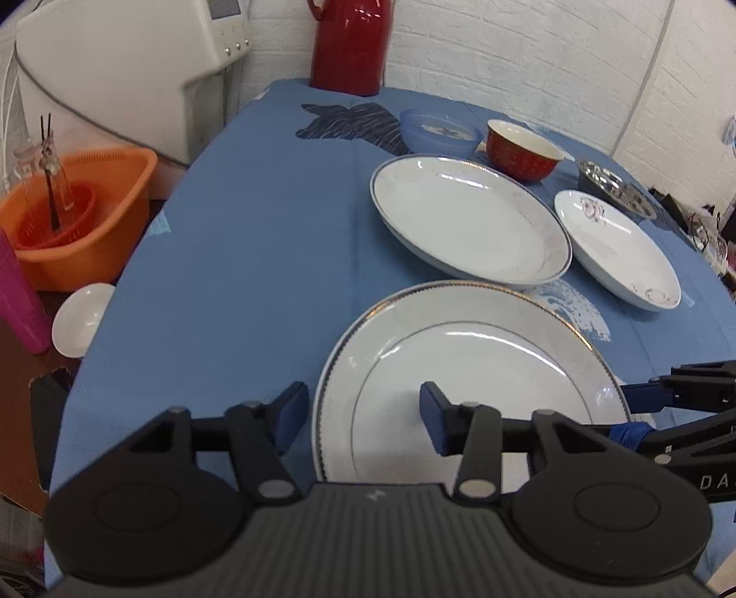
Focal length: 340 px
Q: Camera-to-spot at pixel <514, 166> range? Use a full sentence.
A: The spot at pixel <514, 166> sits 37.0 centimeters from the camera.
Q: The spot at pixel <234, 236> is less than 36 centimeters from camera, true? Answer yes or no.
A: yes
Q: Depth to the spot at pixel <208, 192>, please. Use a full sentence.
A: The estimated depth of the spot at pixel <208, 192> from the camera is 26.8 centimeters.
